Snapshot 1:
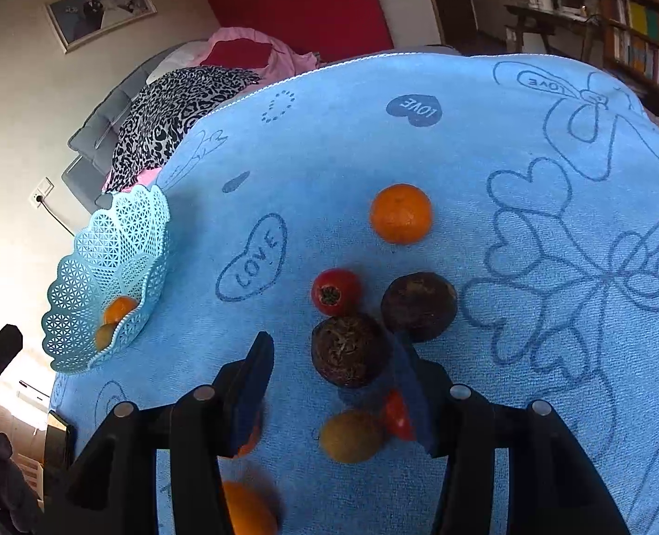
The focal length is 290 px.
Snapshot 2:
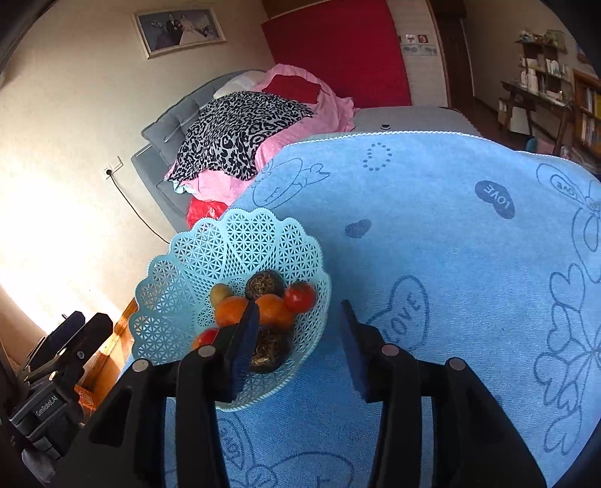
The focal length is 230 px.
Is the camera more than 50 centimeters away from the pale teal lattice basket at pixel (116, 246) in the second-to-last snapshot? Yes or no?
No
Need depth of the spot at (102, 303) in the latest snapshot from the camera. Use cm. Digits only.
119.7
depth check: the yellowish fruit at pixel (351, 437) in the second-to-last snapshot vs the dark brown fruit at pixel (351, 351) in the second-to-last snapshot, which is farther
dark brown fruit
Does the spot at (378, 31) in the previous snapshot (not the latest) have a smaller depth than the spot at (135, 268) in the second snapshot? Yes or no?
No
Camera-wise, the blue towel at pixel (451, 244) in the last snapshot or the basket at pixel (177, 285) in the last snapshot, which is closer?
blue towel
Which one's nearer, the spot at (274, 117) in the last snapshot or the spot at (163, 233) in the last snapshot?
spot at (274, 117) in the last snapshot
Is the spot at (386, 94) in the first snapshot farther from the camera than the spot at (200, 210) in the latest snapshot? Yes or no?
No
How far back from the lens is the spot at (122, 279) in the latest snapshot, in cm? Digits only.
134.8
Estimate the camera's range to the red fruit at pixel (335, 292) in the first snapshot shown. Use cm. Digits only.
15.4
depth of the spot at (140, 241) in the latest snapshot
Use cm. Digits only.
146.7
